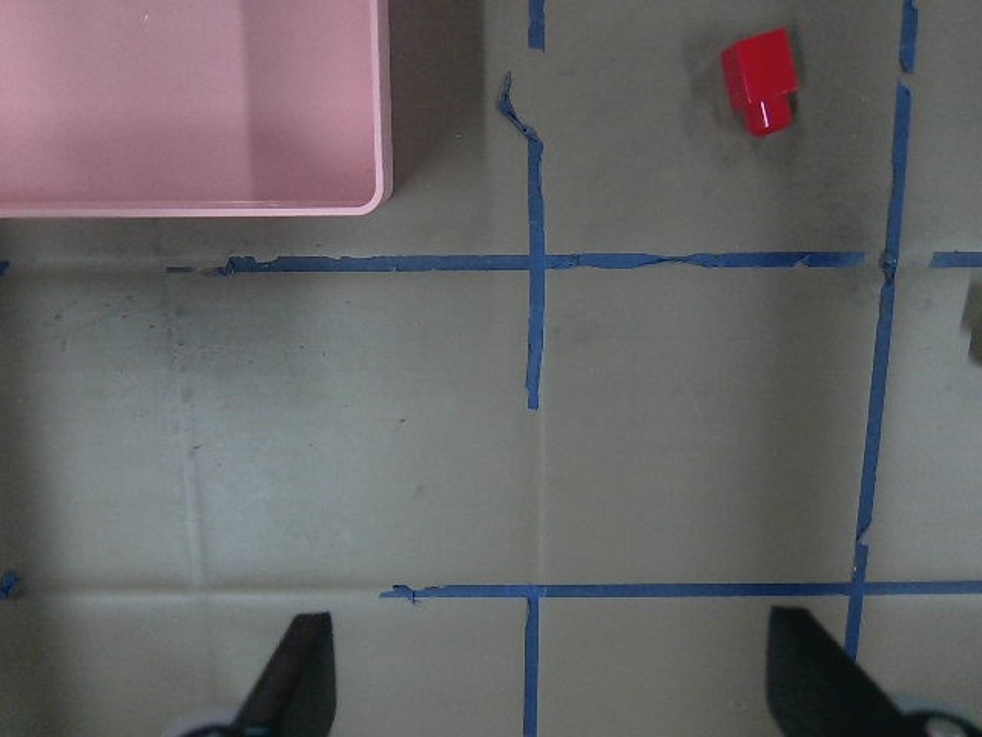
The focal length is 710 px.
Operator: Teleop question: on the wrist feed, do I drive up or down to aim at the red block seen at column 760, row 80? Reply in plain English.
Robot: Needs to go up.
